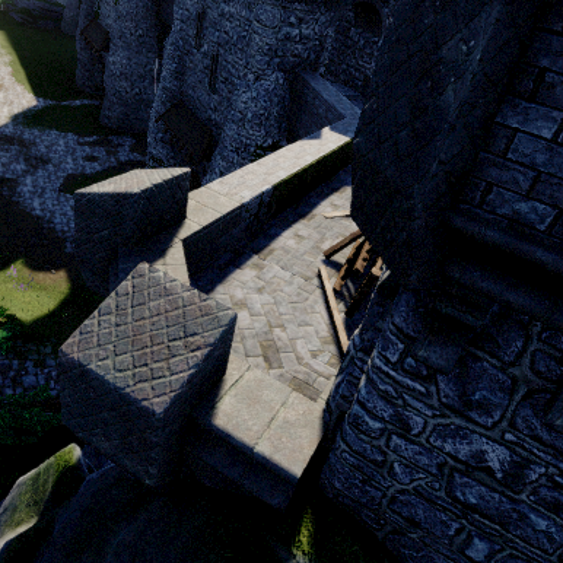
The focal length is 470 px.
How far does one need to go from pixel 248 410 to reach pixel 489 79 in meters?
4.28

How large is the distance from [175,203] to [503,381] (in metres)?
5.87

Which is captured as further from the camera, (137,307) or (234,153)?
(234,153)

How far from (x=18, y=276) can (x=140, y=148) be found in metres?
16.9

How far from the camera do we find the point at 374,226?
3.13 metres

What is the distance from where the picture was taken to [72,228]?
2506 centimetres

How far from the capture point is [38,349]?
17544mm

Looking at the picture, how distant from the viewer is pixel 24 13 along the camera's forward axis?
55.9 metres

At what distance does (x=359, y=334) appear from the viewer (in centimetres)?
490

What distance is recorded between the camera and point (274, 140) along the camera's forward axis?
821 inches

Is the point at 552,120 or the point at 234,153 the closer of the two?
the point at 552,120

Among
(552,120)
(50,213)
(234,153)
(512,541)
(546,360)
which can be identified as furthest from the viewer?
(50,213)

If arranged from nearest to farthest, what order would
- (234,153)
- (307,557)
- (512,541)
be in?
(512,541) < (307,557) < (234,153)

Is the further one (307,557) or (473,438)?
(307,557)

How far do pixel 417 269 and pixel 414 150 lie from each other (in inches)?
28.7

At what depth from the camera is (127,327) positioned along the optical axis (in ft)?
16.6

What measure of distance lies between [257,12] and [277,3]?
0.91 meters

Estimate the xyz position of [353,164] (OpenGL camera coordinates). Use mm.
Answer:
(511, 837, -3215)

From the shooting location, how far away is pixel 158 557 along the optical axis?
542 centimetres

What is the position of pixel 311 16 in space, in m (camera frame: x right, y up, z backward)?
(1.27, 11.17, -18.71)

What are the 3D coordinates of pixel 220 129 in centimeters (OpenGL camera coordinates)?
(-295, 755, -2245)

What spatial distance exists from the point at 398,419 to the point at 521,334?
1390 millimetres

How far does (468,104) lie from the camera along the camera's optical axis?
85.7 inches
